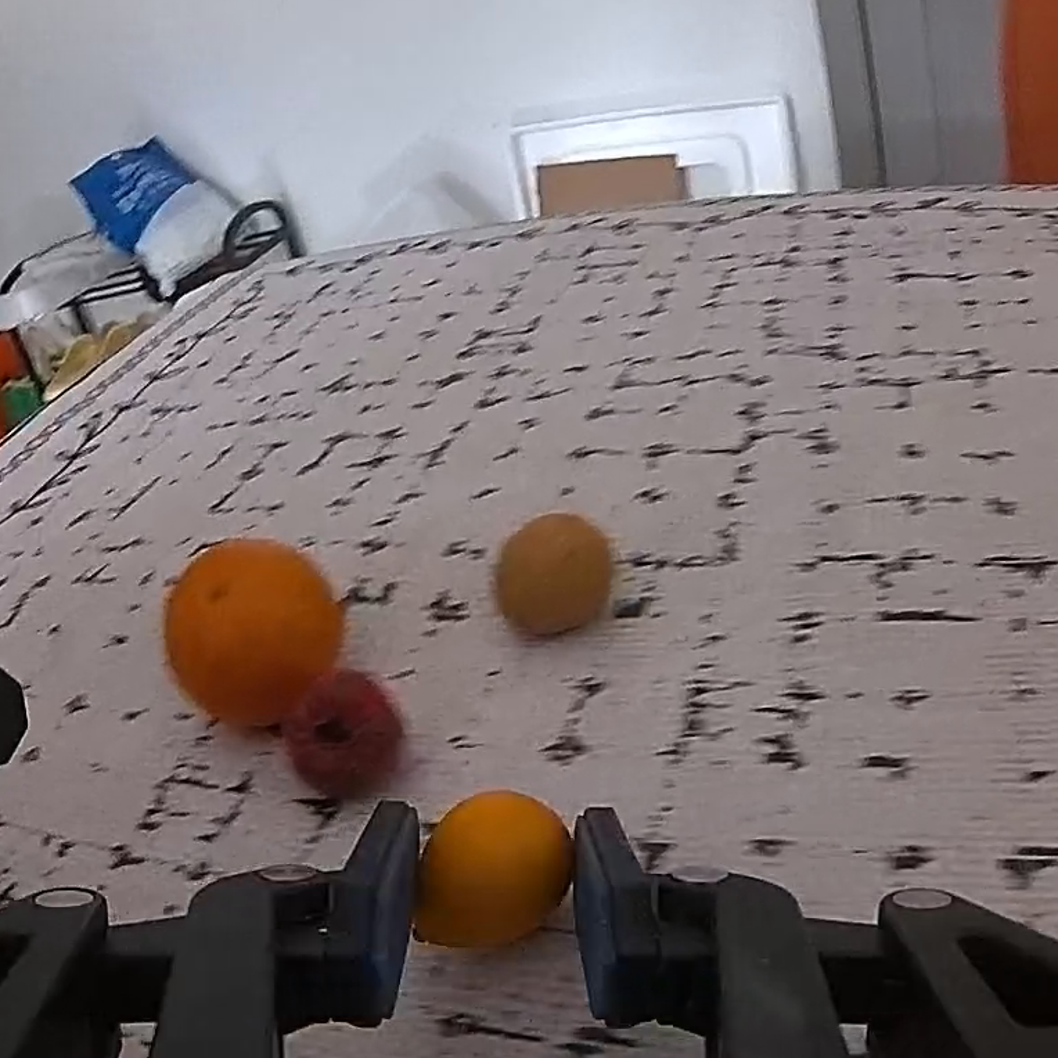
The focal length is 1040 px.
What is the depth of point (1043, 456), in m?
0.235
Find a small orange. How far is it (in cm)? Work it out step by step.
Location: (254, 619)
Edge pixels: (187, 695), (309, 561)
Size in pixels = √((309 - 187)² + (695 - 561)²) = 181 px
Real size ≈ 4.0 cm
Distance from the camera = focal length × real size / size in pixels = 1040 × 4.0 / 181 = 23.0 cm
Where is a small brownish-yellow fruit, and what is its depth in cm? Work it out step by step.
Location: (554, 569)
Edge pixels: (552, 514), (552, 634)
Size in pixels = 634 - 514 = 120 px
Real size ≈ 2.6 cm
Distance from the camera = focal length × real size / size in pixels = 1040 × 2.6 / 120 = 22.5 cm
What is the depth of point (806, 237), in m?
0.395
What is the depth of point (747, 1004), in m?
0.073
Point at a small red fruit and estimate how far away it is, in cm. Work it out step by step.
Location: (346, 731)
Edge pixels: (308, 785), (383, 690)
Size in pixels = √((383 - 308)² + (785 - 690)²) = 121 px
Real size ≈ 2.4 cm
Distance from the camera = focal length × real size / size in pixels = 1040 × 2.4 / 121 = 20.6 cm
